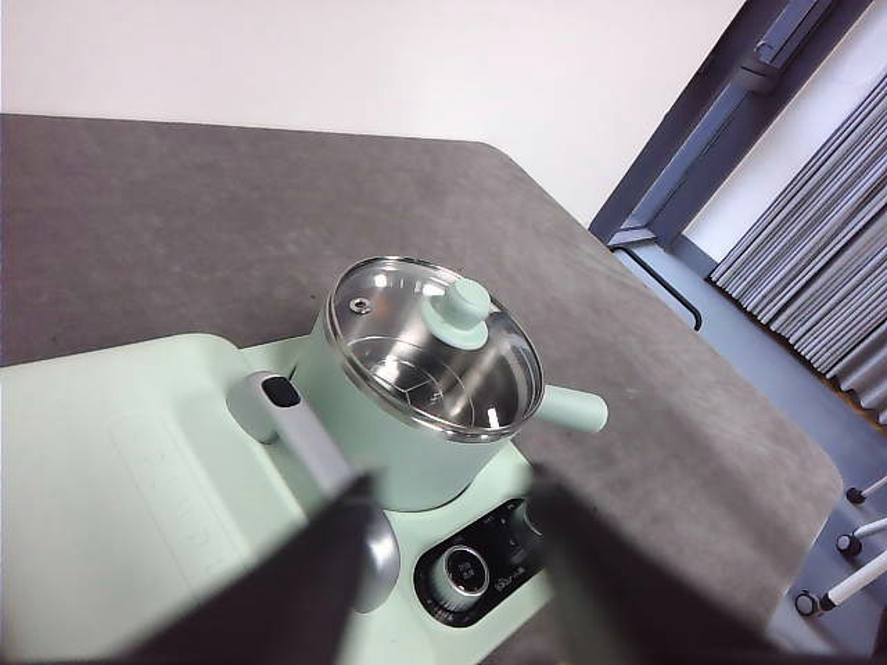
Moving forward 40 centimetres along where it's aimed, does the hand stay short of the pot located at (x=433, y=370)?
no

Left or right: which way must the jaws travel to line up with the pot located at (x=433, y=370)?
left

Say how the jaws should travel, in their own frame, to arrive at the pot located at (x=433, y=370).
1.5 centimetres to the left; 9.8 centimetres down; 27.5 centimetres forward

